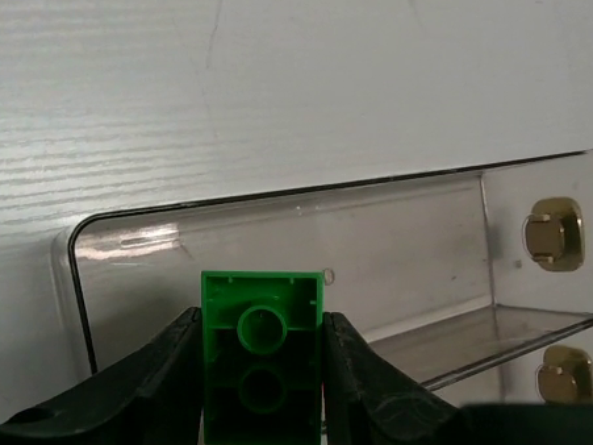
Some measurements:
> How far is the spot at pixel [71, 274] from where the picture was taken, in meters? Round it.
About 0.18 m.
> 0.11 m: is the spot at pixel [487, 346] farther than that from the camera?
Yes.
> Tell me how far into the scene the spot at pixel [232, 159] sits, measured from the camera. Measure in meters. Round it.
About 0.22 m.
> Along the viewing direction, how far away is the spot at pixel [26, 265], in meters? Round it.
About 0.18 m.
